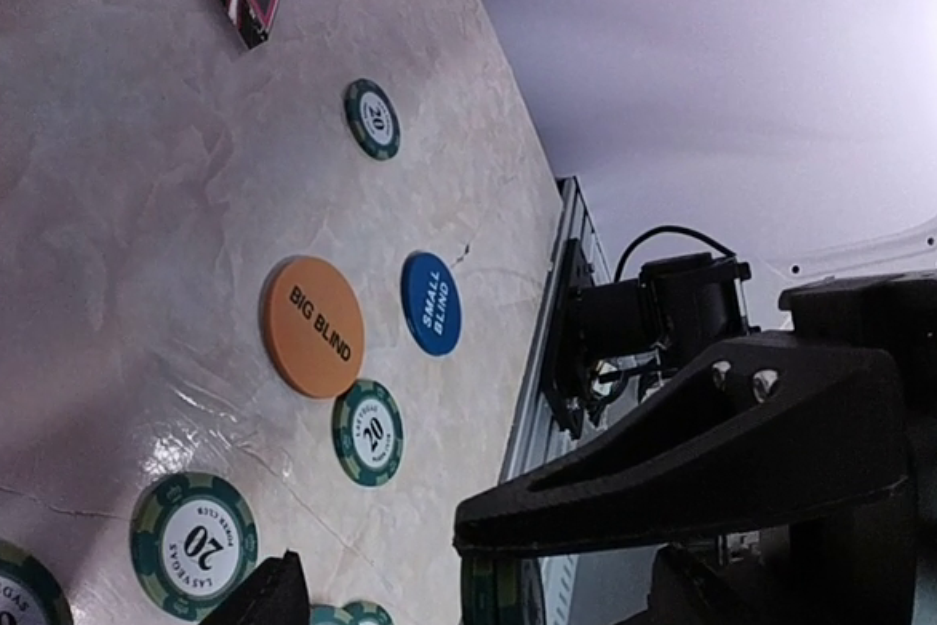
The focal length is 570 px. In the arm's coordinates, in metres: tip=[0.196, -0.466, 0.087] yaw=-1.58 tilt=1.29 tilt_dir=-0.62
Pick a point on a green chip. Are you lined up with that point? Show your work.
Green chip: pixel (192, 526)
Going straight down, the gripper lands at: (477, 583)
Offset right in the picture ≈ -0.006 m
Offset up in the picture ≈ 0.009 m
Picture right, in the arm's axes = (cos(yaw), sin(yaw)) = (cos(-1.58), sin(-1.58)) = (-0.009, -1.000)
Picture up, in the arm's axes = (-sin(yaw), cos(yaw)) = (1.000, -0.009)
Move = offset right × picture right + offset up × picture up = -0.006 × (-0.009, -1.000) + 0.009 × (1.000, -0.009) = (0.009, 0.006) m
Goal = tip + move = (0.196, -0.466) + (0.009, 0.006) = (0.205, -0.460) m
Length of the move = √(0.009² + 0.006²) = 0.011 m
Lined up (within 0.02 m)? 0.011 < 0.02, so yes
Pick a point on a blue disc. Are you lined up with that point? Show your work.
Blue disc: pixel (430, 302)
Going straight down, the gripper lands at: (477, 583)
Offset right in the picture ≈ 0.106 m (measured in the arm's xy plane; from this camera angle, the point appears left of the landing spot)
Offset up in the picture ≈ 0.119 m
Picture right, in the arm's axes = (cos(yaw), sin(yaw)) = (cos(-1.58), sin(-1.58)) = (-0.009, -1.000)
Picture up, in the arm's axes = (-sin(yaw), cos(yaw)) = (1.000, -0.009)
Move = offset right × picture right + offset up × picture up = 0.106 × (-0.009, -1.000) + 0.119 × (1.000, -0.009) = (0.118, -0.107) m
Goal = tip + move = (0.196, -0.466) + (0.118, -0.107) = (0.314, -0.573) m
Length of the move = √(0.118² + (-0.107)²) = 0.159 m
Lined up (within 0.02 m)? 0.159 ≥ 0.02, so no
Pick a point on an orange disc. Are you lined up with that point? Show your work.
Orange disc: pixel (314, 328)
Going straight down, the gripper lands at: (477, 583)
Offset right in the picture ≈ 0.032 m (measured in the arm's xy plane; from this camera angle, the point appears left of the landing spot)
Offset up in the picture ≈ 0.078 m
Picture right, in the arm's axes = (cos(yaw), sin(yaw)) = (cos(-1.58), sin(-1.58)) = (-0.009, -1.000)
Picture up, in the arm's axes = (-sin(yaw), cos(yaw)) = (1.000, -0.009)
Move = offset right × picture right + offset up × picture up = 0.032 × (-0.009, -1.000) + 0.078 × (1.000, -0.009) = (0.078, -0.033) m
Goal = tip + move = (0.196, -0.466) + (0.078, -0.033) = (0.274, -0.499) m
Length of the move = √(0.078² + (-0.033)²) = 0.085 m
Lined up (within 0.02 m)? 0.085 ≥ 0.02, so no
